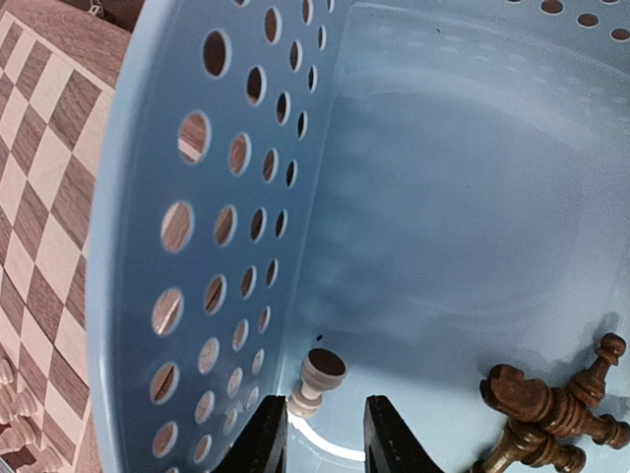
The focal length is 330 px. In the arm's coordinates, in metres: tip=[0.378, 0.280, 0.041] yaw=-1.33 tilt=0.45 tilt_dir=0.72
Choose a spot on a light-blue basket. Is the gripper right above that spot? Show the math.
Light-blue basket: at (418, 217)
Going straight down, the gripper lands at: (334, 391)
Gap right in the image ≈ 0.027 m
Gap up in the image ≈ 0.059 m
Image right, in the arm's axes = (cos(yaw), sin(yaw)) = (cos(-1.33), sin(-1.33)) = (0.238, -0.971)
Image up, in the arm's axes = (-sin(yaw), cos(yaw)) = (0.971, 0.238)
Move = gap right × image right + gap up × image up = 0.027 × (0.238, -0.971) + 0.059 × (0.971, 0.238) = (0.064, -0.012) m
Target = tip + move = (0.378, 0.280) + (0.064, -0.012) = (0.442, 0.268) m
Distance to move = √(0.064² + (-0.012)²) = 0.065 m
Lined up (within 0.02 m)? 0.065 ≥ 0.02, so no
